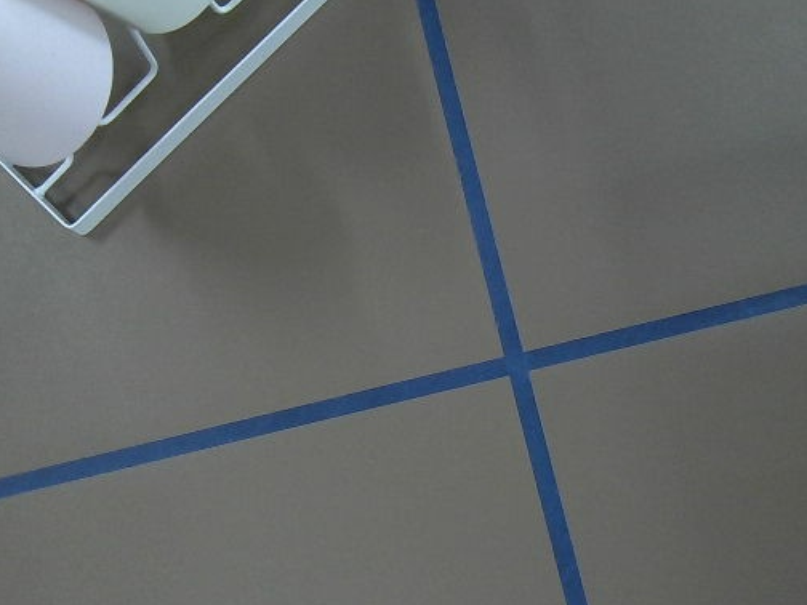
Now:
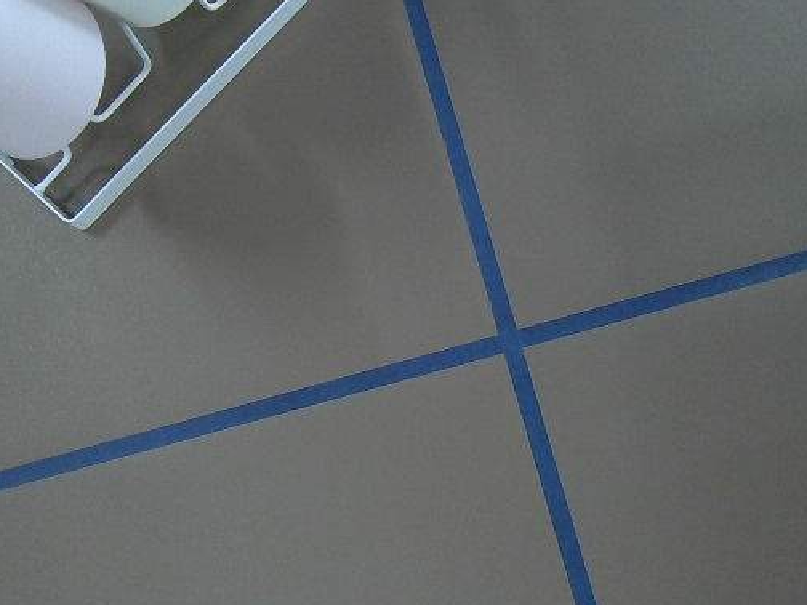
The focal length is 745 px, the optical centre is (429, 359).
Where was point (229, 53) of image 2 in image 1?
[238, 58]
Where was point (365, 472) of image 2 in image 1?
[366, 492]
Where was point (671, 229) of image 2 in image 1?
[683, 255]
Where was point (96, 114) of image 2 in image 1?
[103, 117]
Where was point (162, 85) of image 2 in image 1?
[169, 88]
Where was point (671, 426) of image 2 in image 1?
[676, 455]
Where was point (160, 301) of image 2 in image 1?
[161, 311]
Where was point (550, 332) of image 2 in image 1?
[556, 355]
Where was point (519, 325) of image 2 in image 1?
[525, 348]
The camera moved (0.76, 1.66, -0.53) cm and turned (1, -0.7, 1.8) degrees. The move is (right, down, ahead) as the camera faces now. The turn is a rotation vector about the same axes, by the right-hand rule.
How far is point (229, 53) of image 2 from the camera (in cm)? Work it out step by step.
Same point in image 1: (238, 58)
Lens distortion: small
Corrected for the turn = (238, 58) rotated by (-1, 0.7, -1.8) degrees = (240, 80)
Parallax in y = 80 - 53 = 27 px
Pixels from centre = 80 - 359 = -279 px
Depth = (focal length * move down - pixels from centre * move ahead) / parallax = (745 * 1.66 - (-279) * (-0.53)) / 27 = (1236.7 - 147.87) / 27 = 1088.83 / 27 = 40.3 cm
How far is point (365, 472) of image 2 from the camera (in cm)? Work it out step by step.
Same point in image 1: (366, 492)
Lens distortion: small
Corrected for the turn = (366, 492) rotated by (-1, 0.7, -1.8) degrees = (379, 507)
Parallax in y = 507 - 472 = 35 px
Pixels from centre = 507 - 359 = 148 px
Depth = (focal length * move down - pixels from centre * move ahead) / parallax = (745 * 1.66 - 148 * (-0.53)) / 35 = (1236.7 - (-78.44)) / 35 = 1315.14 / 35 = 37.6 cm
